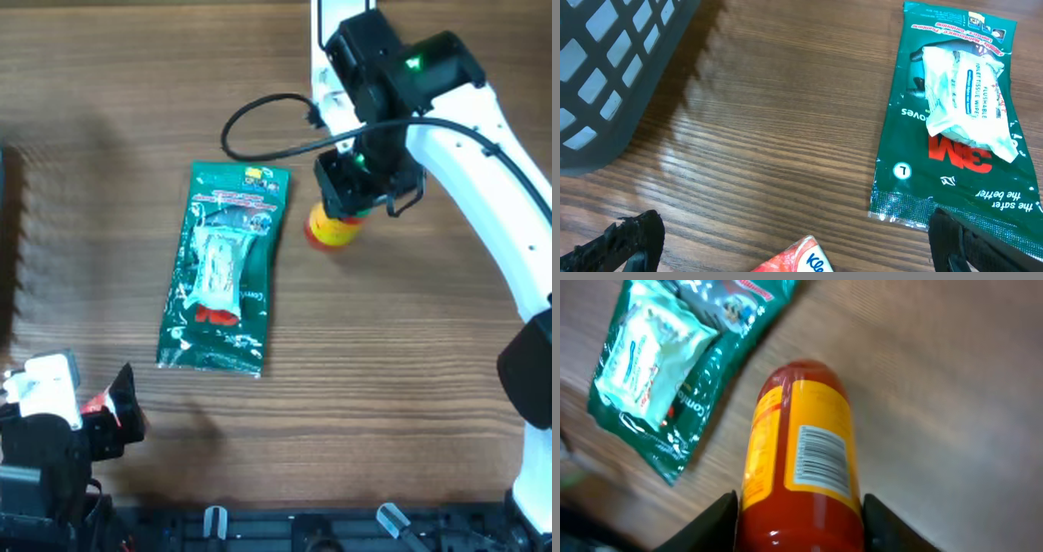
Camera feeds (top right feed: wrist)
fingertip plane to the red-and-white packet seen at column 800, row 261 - 4.5 cm.
